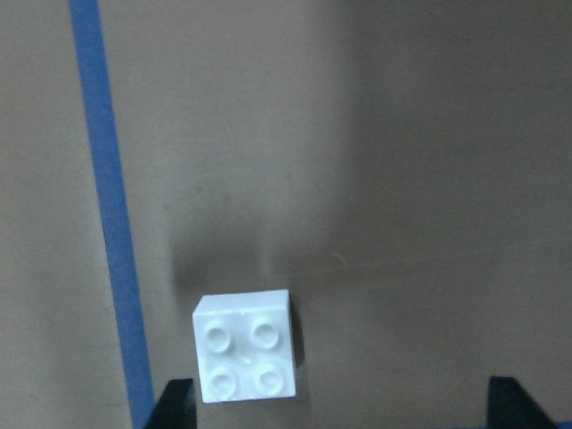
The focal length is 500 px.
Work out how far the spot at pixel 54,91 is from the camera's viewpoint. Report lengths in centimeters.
Approx. 17.9 cm.
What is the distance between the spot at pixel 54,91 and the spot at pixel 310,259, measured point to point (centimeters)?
Approx. 10.9 cm.
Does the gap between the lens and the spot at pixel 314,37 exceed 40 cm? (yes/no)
No.
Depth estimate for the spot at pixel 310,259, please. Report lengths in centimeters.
Approx. 18.5 cm.
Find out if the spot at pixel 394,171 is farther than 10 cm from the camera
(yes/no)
Yes.
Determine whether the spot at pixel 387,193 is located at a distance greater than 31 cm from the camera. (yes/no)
No.
